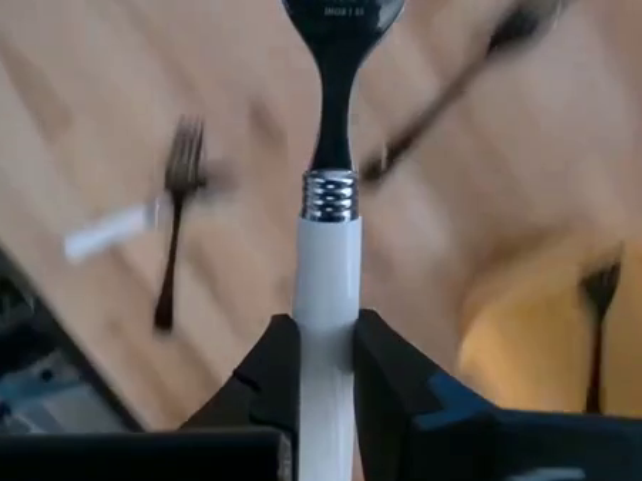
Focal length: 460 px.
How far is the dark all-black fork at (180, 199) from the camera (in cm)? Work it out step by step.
True size ≈ 17.3 cm
Edge pixels: (170, 331), (187, 120)
Size in pixels = sqrt((187 - 170)^2 + (331 - 120)^2) = 212 px
Distance from the camera = focal length * true size / size in pixels = 460 * 17.3 / 212 = 37.5 cm
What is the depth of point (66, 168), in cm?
36.6
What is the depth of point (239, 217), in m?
0.35
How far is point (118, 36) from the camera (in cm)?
32.8
